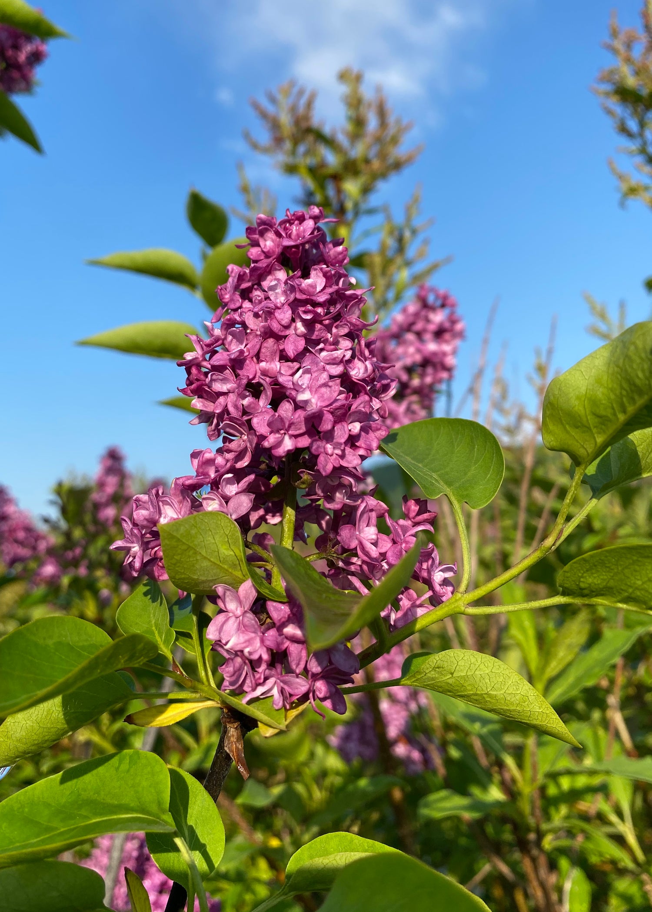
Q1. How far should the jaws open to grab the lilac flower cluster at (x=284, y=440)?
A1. I'd say 0.107 m.

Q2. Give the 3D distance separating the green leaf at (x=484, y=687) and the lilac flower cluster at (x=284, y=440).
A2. Somewhere around 0.108 m.

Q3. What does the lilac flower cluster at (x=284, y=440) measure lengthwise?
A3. Roughly 0.180 m.

